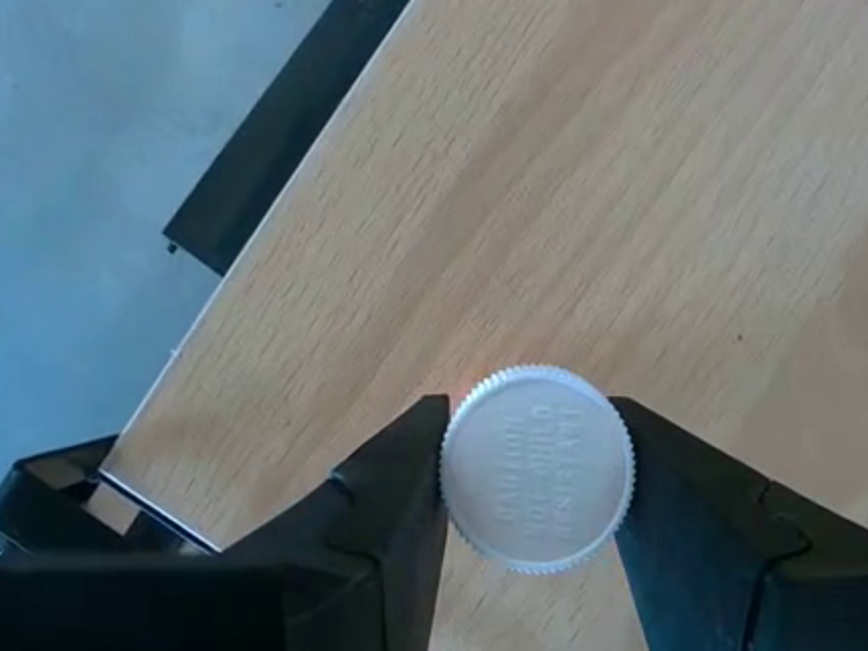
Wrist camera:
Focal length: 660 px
Q: Relative to the gripper, how far over to the left or right is the white cap at pixel (535,466) in inches? Digits only. Count right as positive.
A: -0.1
Q: what is distance of the white cap at pixel (535,466) to the camera
Give it in inches. Digits only.
A: 3.3
